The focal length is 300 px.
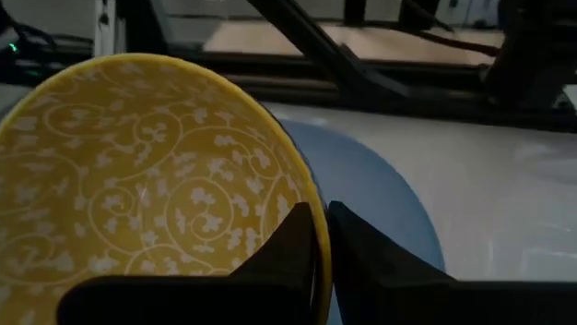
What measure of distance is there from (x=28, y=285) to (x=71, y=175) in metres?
0.045

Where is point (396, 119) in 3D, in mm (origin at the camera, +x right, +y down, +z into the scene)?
(96, -38, 265)

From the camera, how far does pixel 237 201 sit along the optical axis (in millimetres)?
134

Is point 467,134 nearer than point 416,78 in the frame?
Yes

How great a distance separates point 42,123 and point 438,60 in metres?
0.317

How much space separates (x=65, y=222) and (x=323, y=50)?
0.649ft

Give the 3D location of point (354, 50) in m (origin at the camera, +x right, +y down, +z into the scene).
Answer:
(0.073, -0.124, 0.331)

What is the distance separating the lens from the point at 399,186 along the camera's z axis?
21.9 centimetres

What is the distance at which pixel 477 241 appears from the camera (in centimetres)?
18.8

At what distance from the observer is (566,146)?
23.1 centimetres

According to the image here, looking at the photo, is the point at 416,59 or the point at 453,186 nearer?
the point at 453,186

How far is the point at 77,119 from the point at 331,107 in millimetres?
209

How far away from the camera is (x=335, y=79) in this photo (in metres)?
0.256

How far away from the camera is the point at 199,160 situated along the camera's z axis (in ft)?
0.447

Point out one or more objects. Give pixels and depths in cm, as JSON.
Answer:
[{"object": "blue bowl", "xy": [379, 195], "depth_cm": 21.6}]

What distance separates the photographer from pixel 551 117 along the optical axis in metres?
0.239

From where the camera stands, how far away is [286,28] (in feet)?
0.704

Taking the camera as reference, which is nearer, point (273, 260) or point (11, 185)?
point (273, 260)
